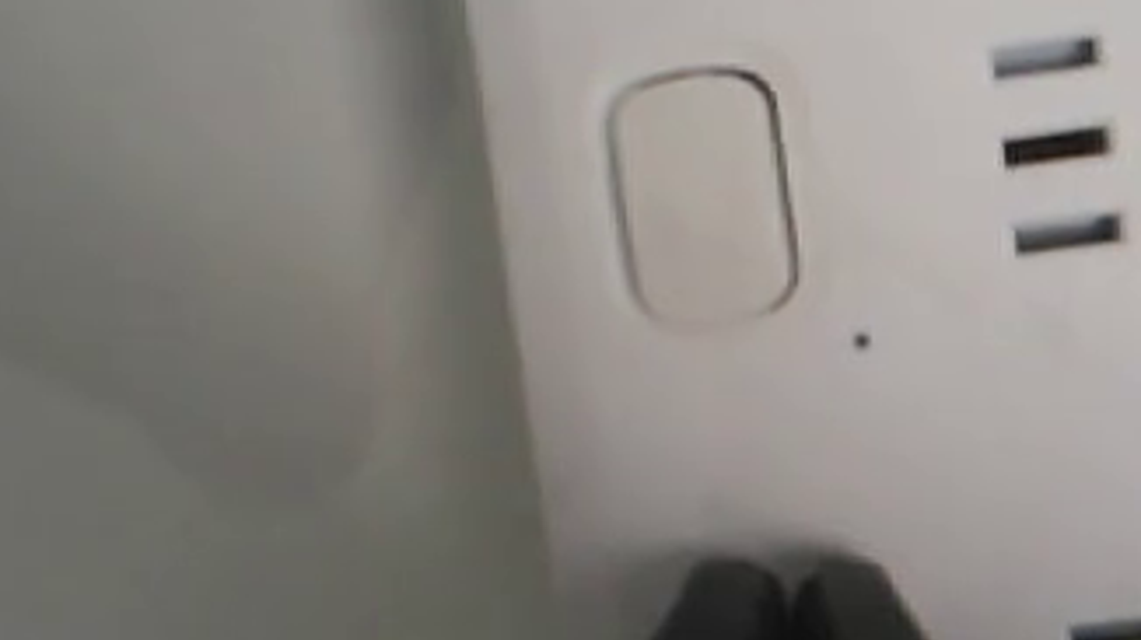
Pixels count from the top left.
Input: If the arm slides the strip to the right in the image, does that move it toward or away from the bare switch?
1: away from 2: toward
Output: 1
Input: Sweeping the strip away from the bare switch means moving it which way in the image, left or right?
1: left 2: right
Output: 2
